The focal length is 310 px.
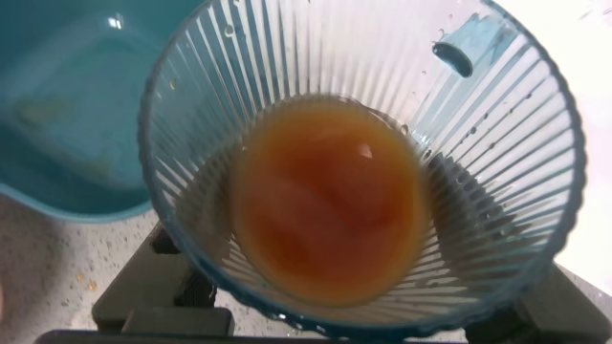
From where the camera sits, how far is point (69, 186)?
0.25 metres

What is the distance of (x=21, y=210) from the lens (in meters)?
0.25

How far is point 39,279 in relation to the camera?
24.4cm

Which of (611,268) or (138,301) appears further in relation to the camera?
(611,268)

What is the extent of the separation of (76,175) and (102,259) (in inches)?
2.98

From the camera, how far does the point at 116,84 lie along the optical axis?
0.973ft

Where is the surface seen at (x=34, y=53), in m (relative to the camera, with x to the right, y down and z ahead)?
(-0.236, -0.107, 0.269)

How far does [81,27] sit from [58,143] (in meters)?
0.12

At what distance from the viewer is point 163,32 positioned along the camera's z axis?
30.6cm

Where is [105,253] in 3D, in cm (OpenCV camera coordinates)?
(-17.0, 6.7, 26.4)

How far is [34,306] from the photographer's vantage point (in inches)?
9.41

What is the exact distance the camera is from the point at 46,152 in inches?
10.28

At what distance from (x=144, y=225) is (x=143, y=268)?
23.0 cm

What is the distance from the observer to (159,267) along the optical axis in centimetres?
7.6

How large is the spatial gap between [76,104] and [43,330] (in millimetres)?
189

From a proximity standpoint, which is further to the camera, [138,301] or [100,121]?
[100,121]

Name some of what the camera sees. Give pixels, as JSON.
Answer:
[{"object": "opaque orange-brown liquid", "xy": [329, 195]}]

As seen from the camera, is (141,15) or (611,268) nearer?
(141,15)
